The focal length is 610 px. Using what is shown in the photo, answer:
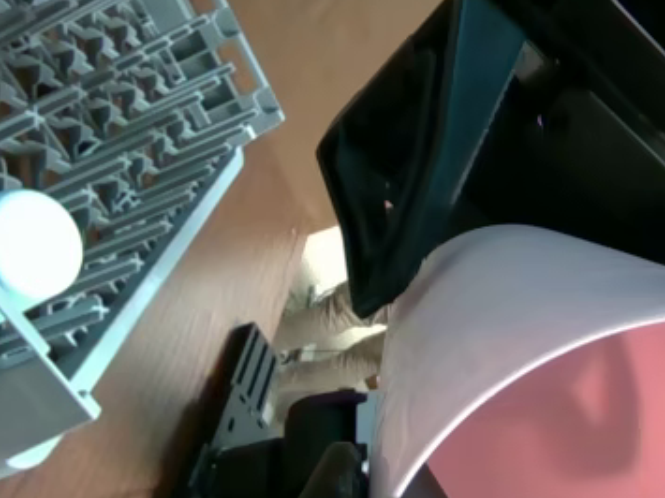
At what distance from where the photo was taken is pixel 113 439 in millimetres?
469

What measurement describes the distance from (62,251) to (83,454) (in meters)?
0.182

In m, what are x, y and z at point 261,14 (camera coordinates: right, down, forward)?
(-0.096, -0.324, 0.851)

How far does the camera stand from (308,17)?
84.8cm

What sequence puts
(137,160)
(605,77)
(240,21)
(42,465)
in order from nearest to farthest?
(605,77), (42,465), (137,160), (240,21)

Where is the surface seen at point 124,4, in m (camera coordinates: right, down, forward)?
(-0.214, -0.253, 0.646)

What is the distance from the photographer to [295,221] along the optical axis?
0.951 meters

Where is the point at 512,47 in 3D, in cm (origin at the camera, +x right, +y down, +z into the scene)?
(4.4, -5.0, 14.8)

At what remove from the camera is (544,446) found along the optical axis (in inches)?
4.75

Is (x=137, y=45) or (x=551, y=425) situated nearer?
(x=551, y=425)

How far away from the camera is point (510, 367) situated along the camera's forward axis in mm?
66

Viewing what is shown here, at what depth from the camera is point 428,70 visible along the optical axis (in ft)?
0.470

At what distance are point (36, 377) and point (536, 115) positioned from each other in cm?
26.7

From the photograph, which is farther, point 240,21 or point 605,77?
point 240,21

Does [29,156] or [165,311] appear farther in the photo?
[165,311]

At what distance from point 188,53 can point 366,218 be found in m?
0.619

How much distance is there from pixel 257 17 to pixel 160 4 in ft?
0.659

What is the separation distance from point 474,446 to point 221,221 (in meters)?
0.643

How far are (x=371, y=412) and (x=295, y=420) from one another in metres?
0.061

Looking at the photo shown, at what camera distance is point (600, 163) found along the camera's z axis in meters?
0.167

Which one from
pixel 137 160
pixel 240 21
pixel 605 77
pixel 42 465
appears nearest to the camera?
pixel 605 77

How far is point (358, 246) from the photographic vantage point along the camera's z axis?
143mm

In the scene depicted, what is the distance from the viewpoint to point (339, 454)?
8.7 cm
